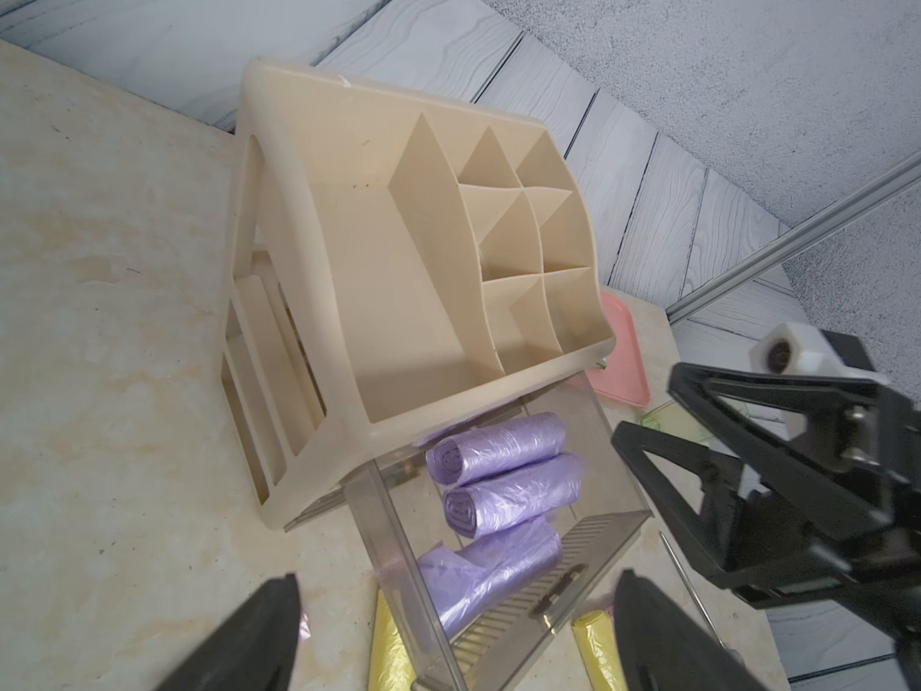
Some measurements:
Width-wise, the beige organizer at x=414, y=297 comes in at sixteen centimetres.
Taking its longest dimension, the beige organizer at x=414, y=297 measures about twenty-four centimetres.
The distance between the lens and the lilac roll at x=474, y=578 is twenty-two centimetres.
